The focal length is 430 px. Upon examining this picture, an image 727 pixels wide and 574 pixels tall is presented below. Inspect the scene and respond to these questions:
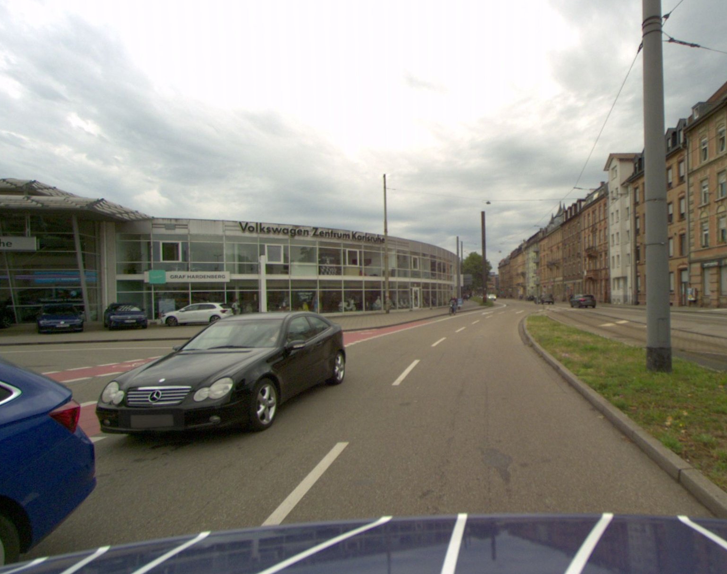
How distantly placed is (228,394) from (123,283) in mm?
32056

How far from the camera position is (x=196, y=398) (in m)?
5.08

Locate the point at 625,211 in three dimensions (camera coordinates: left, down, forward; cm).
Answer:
(-3115, -911, 4554)

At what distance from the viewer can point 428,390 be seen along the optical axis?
24.8 ft

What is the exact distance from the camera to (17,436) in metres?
2.89

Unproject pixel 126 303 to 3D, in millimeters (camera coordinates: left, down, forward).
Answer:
(13668, 1076, 30140)

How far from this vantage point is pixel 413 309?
43.1m

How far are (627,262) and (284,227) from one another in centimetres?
3817

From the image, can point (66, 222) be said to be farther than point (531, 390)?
Yes

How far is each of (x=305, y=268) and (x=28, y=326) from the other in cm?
1644

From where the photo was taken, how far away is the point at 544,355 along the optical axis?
9.72 meters

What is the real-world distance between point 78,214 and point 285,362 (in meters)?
28.6

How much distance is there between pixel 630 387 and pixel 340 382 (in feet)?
17.1

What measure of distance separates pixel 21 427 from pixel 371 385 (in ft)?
19.9

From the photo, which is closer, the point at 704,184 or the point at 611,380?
the point at 611,380

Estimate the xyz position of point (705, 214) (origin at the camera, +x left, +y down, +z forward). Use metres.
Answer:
(-27.60, -5.95, 29.63)

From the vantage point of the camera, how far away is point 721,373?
7.10 meters

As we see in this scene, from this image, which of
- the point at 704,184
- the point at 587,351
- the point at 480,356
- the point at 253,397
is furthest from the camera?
the point at 704,184

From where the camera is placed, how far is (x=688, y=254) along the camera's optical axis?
32187 mm

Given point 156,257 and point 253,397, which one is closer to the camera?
point 253,397

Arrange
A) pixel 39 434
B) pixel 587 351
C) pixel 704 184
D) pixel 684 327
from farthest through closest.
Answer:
pixel 704 184
pixel 684 327
pixel 587 351
pixel 39 434

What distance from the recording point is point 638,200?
4268cm

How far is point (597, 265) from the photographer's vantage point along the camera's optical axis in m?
57.0
